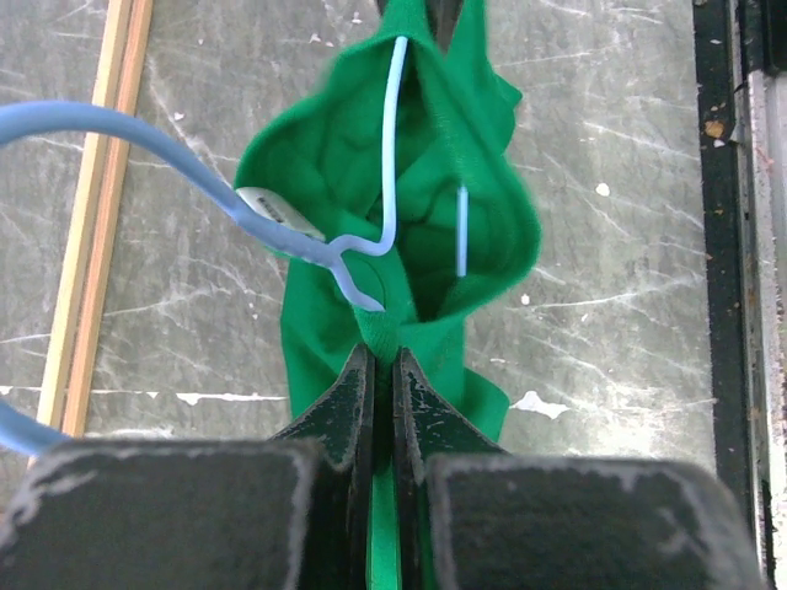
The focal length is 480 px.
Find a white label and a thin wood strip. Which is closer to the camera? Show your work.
White label: at (266, 203), depth ≈ 20.0 cm
Thin wood strip: at (75, 418), depth ≈ 42.0 cm
Comparison: 20.0 < 42.0
Closer to the camera: white label
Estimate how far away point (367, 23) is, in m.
0.431
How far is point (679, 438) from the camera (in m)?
0.352
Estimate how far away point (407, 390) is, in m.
0.106
